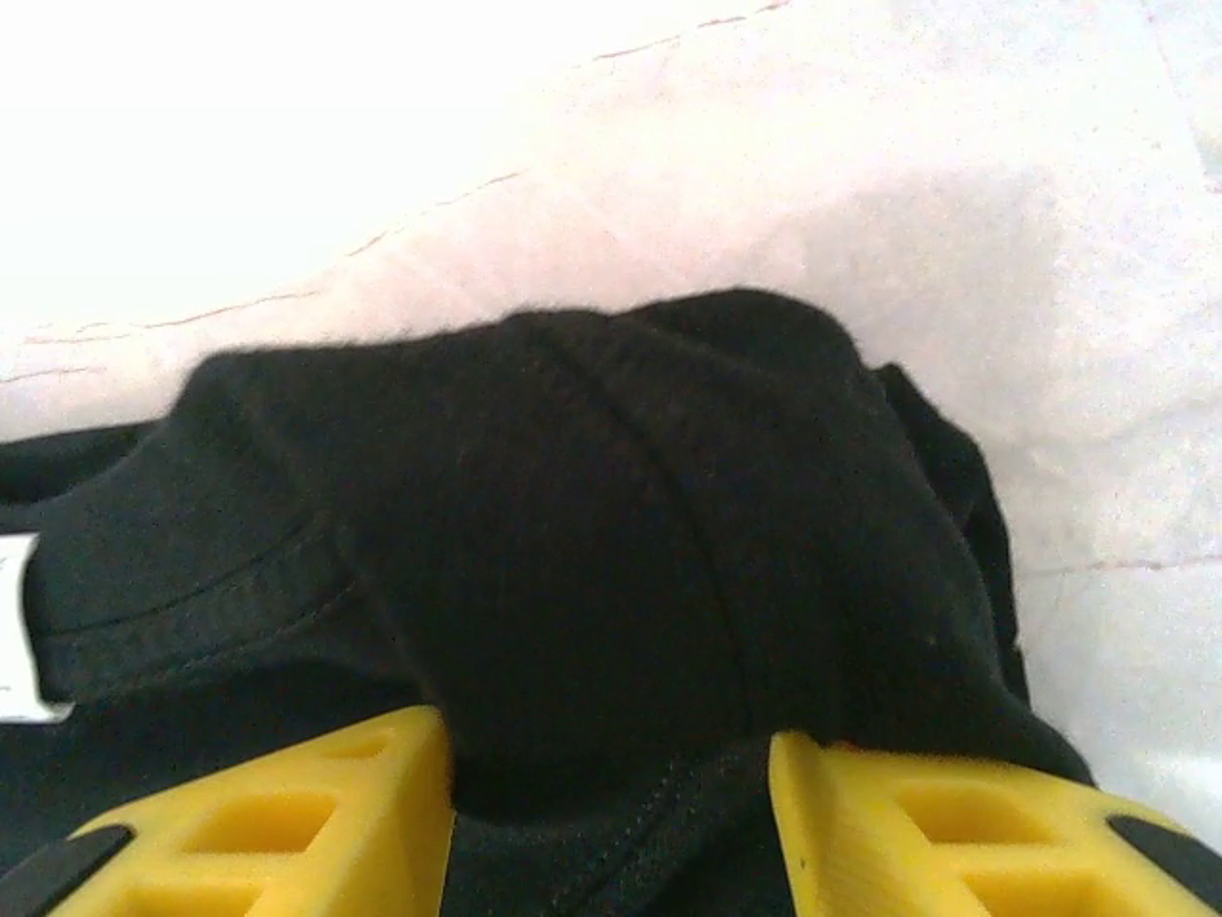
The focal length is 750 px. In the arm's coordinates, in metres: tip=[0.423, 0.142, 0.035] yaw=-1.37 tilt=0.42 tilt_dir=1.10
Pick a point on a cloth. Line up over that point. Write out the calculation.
Cloth: at (655, 535)
Where the gripper would land: (614, 744)
Offset right in the image ≈ 0.008 m
Offset up in the image ≈ 0.031 m
Image right, in the arm's axes = (cos(yaw), sin(yaw)) = (cos(-1.37), sin(-1.37)) = (0.199, -0.980)
Image up, in the arm's axes = (-sin(yaw), cos(yaw)) = (0.980, 0.199)
Move = offset right * image right + offset up * image up = 0.008 * (0.199, -0.980) + 0.031 * (0.980, 0.199) = (0.032, -0.002) m
New position = tip + move = (0.423, 0.142) + (0.032, -0.002) = (0.455, 0.140) m
Distance to move = sqrt(0.032^2 + (-0.002)^2) = 0.032 m
Lined up before the move (within 0.02 m)? 0.032 >= 0.02, so no
